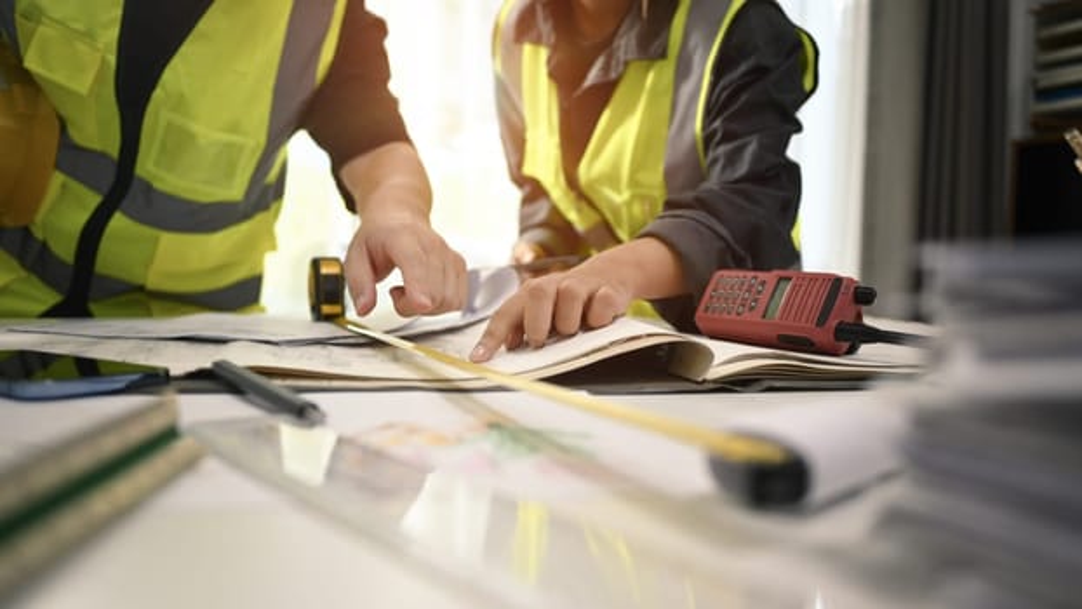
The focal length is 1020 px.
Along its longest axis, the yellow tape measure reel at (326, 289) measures 7 centimeters.
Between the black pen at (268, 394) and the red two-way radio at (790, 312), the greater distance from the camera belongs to the red two-way radio.
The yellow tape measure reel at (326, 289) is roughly 4 centimeters across.
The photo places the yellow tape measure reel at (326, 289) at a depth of 115 centimeters.
